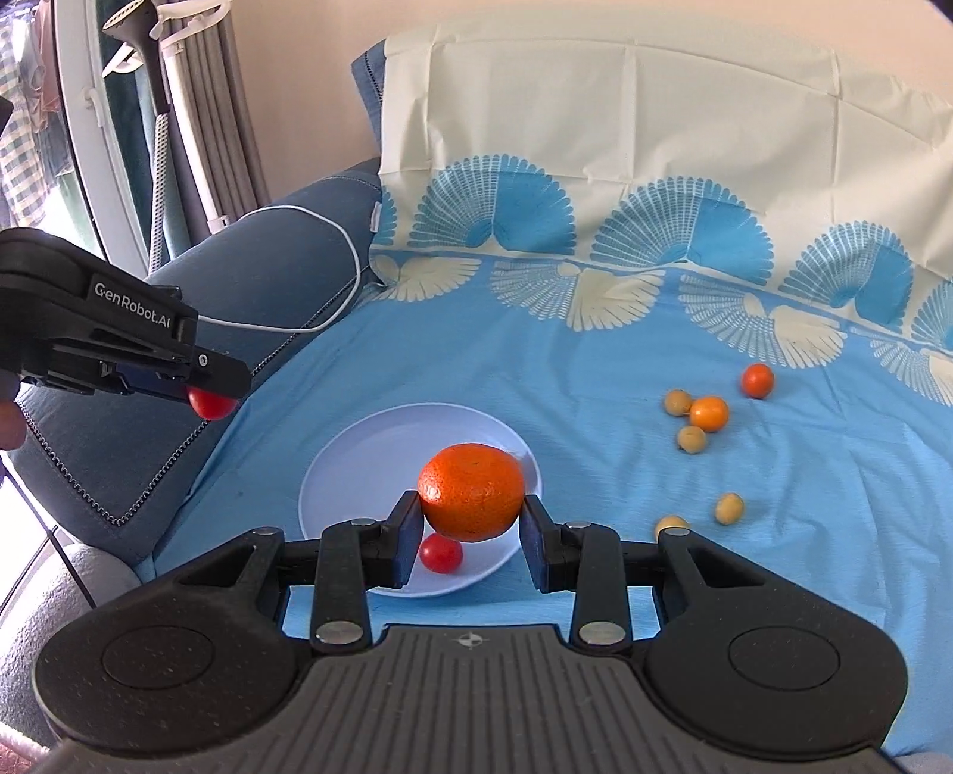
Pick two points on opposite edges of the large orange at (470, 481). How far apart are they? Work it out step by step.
Real size ≈ 3.0 cm
Edge pixels: (462, 443), (483, 540)
Size in the image = √((483 - 462)² + (540 - 443)²) = 99 px
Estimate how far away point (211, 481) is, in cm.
38.5
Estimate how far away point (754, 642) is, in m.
0.048
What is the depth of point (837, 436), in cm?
34.6
